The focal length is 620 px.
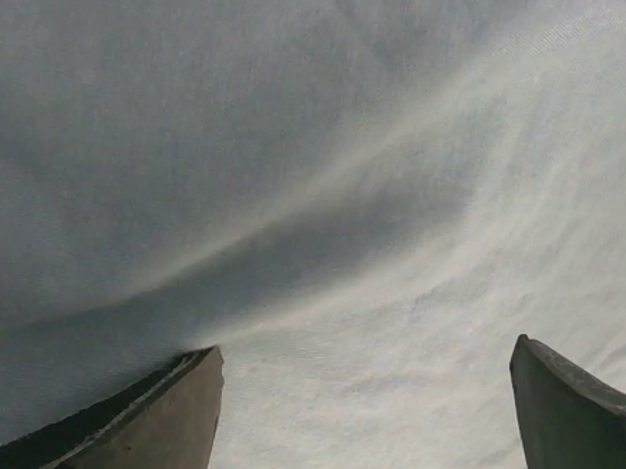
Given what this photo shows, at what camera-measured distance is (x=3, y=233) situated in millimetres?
114

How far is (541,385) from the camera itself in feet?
0.378

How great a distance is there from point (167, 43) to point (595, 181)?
0.532 feet

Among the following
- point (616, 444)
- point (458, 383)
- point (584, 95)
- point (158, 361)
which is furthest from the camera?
point (458, 383)

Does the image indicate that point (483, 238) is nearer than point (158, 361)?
No

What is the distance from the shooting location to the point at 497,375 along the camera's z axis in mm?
233

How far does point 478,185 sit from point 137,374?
104 mm

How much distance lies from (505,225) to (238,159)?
0.333 ft

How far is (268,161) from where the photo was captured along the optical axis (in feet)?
0.439

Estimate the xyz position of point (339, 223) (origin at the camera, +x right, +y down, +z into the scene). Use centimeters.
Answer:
(0.7, -0.2, 15.7)

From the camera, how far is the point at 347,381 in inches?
7.33

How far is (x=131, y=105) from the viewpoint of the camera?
0.386 ft

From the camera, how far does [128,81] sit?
0.116 metres

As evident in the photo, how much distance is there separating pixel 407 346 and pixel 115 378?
0.306 feet

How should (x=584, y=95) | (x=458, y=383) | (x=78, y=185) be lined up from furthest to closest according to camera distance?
(x=458, y=383) > (x=584, y=95) > (x=78, y=185)

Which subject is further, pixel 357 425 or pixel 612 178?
pixel 612 178

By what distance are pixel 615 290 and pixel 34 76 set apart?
0.241 meters

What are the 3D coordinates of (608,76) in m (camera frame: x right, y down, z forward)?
(0.094, -0.051, 0.192)

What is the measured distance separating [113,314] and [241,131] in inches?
1.86

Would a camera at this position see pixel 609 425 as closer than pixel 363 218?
Yes

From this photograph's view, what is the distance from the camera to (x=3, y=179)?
11.3cm

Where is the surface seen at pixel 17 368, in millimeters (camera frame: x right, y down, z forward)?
(-58, 27, 127)

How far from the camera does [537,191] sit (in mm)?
197
